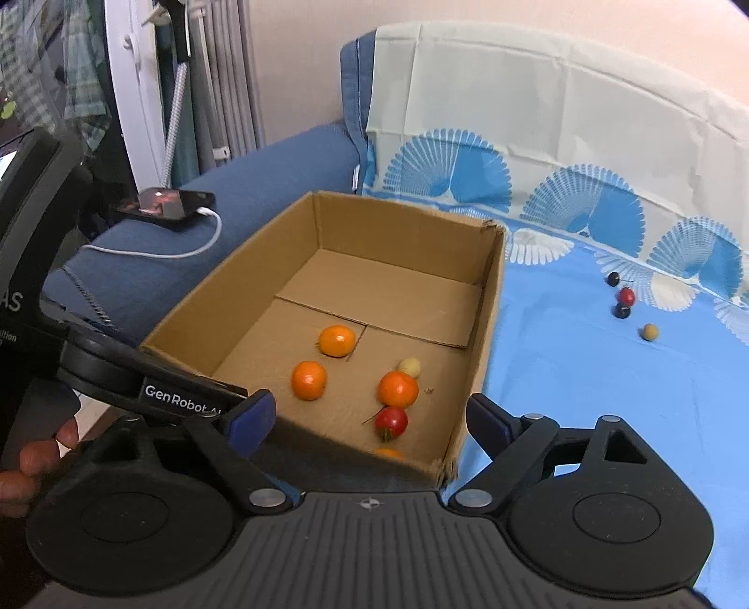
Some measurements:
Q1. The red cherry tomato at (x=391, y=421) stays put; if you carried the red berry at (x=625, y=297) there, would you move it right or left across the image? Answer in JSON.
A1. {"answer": "left"}

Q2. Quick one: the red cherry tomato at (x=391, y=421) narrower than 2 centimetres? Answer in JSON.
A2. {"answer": false}

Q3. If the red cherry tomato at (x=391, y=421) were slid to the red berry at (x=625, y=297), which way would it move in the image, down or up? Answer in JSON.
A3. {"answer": "up"}

